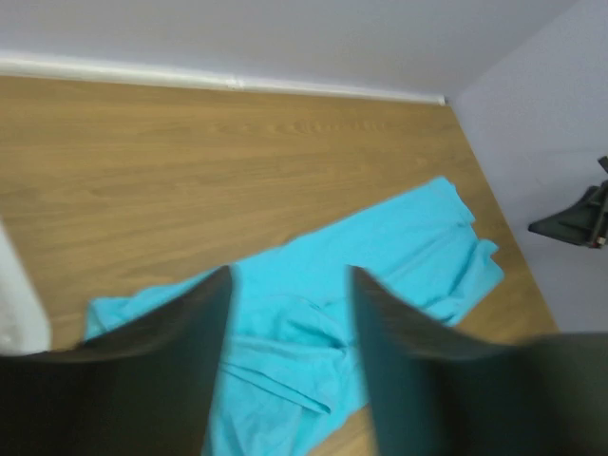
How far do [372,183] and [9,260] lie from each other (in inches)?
19.04

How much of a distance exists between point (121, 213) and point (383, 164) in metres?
0.423

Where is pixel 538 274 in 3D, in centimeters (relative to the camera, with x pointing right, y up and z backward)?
(48.6, -8.5, -77.3)

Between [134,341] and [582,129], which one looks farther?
[582,129]

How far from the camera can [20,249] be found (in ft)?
1.069

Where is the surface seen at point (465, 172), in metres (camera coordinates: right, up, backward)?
(0.332, 0.127, -0.772)

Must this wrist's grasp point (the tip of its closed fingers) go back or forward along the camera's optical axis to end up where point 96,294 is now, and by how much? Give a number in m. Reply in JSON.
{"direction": "forward", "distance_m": 0.195}

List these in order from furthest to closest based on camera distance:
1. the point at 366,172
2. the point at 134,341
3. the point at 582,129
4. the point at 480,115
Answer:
the point at 480,115
the point at 582,129
the point at 366,172
the point at 134,341

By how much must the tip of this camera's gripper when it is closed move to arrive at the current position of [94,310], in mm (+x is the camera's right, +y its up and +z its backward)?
(-186, -53, -183)

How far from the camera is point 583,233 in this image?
55.9 centimetres

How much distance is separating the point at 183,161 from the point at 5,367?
427 millimetres

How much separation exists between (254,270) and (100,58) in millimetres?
302

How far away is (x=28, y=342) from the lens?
0.739 feet

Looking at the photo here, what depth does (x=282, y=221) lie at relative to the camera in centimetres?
48.4

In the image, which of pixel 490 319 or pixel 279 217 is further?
pixel 490 319

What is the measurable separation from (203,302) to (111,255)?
0.299 meters

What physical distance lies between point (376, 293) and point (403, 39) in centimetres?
59.0

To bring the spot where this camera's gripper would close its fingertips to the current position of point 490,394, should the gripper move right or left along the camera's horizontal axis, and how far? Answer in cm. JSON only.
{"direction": "right", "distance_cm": 2.9}

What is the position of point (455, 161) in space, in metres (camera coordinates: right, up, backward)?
(0.308, 0.150, -0.767)

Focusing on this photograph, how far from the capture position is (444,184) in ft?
2.295

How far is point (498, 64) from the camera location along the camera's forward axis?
77.2 centimetres

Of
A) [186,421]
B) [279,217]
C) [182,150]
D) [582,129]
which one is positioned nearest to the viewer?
[186,421]

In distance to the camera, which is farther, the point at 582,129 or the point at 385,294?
the point at 582,129

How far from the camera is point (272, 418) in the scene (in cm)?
36.4

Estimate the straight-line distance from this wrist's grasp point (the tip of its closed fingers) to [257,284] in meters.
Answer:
0.280

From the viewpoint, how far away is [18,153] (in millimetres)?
352

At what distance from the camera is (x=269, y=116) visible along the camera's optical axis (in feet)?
1.768
